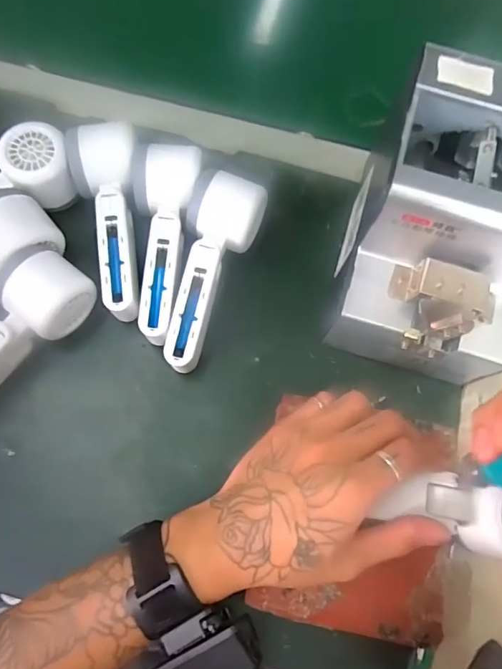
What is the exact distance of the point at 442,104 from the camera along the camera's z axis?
1.049ft

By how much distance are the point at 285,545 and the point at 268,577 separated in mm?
23

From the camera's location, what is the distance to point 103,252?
0.377m

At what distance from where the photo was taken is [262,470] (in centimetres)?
30.3

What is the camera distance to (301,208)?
1.432 feet

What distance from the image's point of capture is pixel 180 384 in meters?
0.390

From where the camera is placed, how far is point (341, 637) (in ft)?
1.113

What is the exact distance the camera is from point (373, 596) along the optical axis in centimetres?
31.8

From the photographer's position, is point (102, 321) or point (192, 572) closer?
point (192, 572)

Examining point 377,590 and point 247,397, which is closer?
point 377,590

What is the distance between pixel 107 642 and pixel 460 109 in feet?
1.302

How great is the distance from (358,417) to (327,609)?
0.127m

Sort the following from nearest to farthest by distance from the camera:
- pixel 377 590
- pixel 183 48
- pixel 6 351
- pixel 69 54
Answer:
pixel 377 590 → pixel 6 351 → pixel 69 54 → pixel 183 48

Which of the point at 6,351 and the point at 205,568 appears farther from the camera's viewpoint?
the point at 6,351

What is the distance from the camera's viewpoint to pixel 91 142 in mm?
383

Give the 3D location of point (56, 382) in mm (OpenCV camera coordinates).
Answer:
(-157, 39, 384)

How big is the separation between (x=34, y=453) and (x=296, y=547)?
22.8cm

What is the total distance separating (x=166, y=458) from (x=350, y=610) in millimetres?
169

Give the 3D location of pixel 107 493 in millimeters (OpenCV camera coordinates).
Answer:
(-115, 127, 380)

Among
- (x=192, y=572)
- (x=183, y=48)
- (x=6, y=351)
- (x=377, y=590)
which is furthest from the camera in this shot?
(x=183, y=48)

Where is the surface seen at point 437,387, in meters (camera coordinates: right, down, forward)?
(0.153, 0.044, 0.392)

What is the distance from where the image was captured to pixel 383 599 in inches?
12.50

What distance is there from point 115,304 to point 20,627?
217 millimetres
